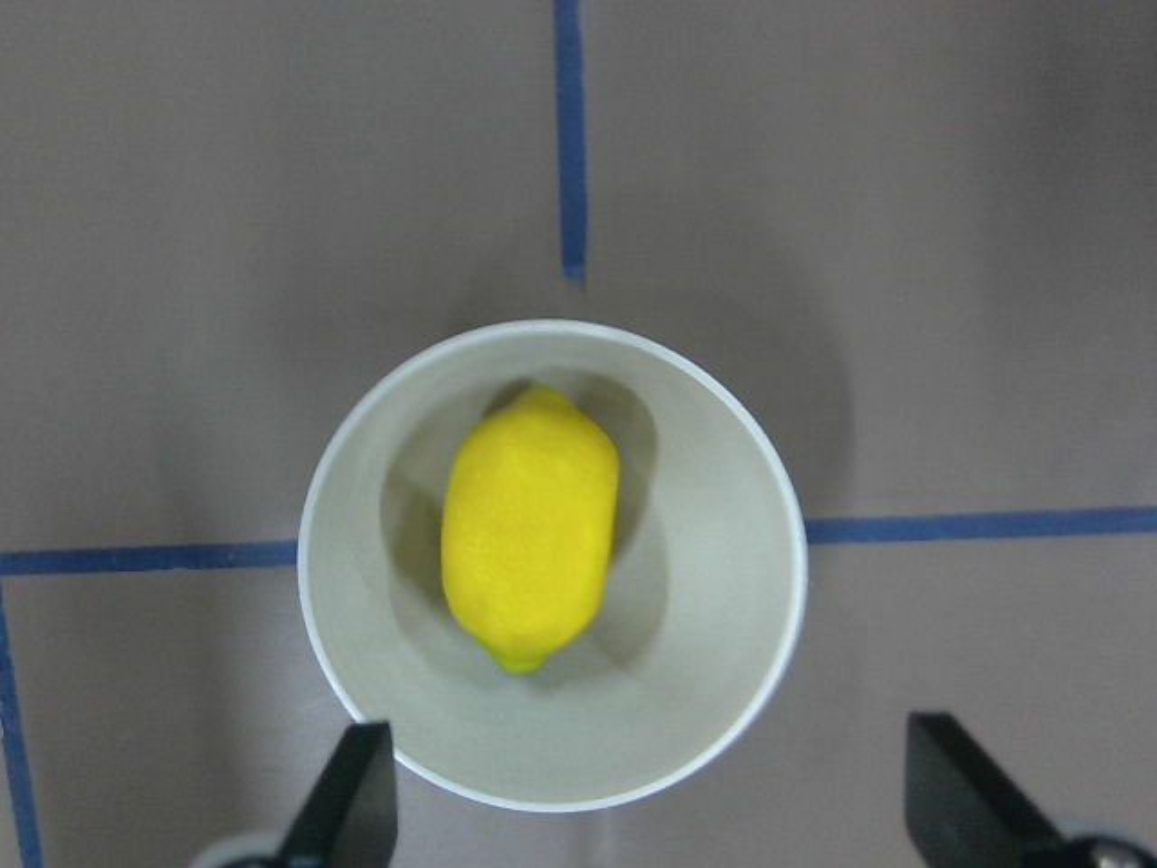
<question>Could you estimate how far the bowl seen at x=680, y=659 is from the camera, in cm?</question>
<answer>Its depth is about 30.0 cm.</answer>
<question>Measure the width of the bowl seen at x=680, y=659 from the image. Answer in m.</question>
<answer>It's about 0.151 m across.</answer>
